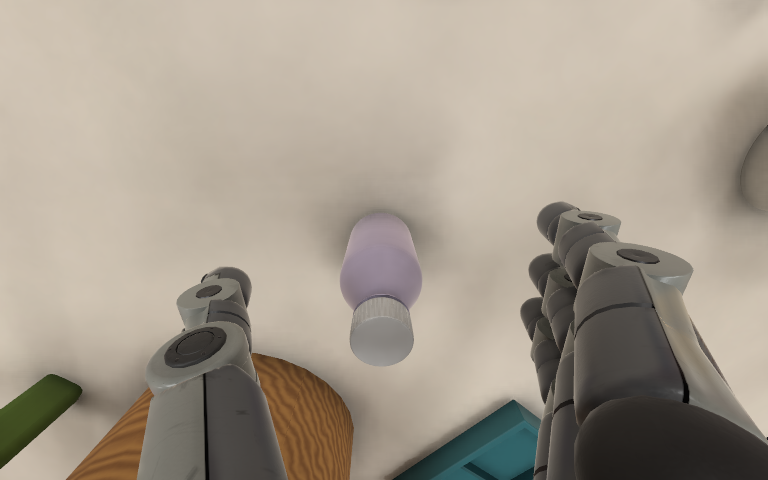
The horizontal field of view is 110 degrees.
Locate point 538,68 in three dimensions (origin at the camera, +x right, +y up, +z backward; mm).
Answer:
(114, 127, -200)

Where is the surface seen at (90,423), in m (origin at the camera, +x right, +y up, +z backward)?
(-0.364, -0.228, -0.336)

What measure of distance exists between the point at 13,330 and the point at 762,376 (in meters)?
0.841

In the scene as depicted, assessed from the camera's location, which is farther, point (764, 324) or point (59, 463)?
point (59, 463)

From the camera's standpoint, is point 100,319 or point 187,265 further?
point 100,319

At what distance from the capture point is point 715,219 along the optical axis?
24.7cm

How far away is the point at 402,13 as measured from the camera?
0.613ft

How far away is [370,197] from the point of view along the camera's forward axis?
23.5 cm

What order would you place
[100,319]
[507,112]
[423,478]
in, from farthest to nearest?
[423,478] → [100,319] → [507,112]

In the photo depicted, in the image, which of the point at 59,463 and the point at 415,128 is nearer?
the point at 415,128

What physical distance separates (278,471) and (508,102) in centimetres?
24.8

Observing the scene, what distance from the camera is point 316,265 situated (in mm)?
259

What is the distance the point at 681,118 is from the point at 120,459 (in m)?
0.505

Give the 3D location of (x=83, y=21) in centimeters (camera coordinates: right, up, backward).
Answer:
(-20.6, 15.0, -18.6)

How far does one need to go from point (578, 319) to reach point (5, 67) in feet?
1.231

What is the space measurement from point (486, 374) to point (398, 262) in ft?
0.774

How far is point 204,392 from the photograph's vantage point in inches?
2.92

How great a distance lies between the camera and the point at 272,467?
63 mm

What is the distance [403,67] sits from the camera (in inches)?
7.83

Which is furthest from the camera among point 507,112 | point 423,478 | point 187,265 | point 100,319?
point 423,478

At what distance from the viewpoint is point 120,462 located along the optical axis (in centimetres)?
20.0

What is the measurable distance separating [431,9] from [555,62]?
0.323 feet

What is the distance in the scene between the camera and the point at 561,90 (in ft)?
0.676
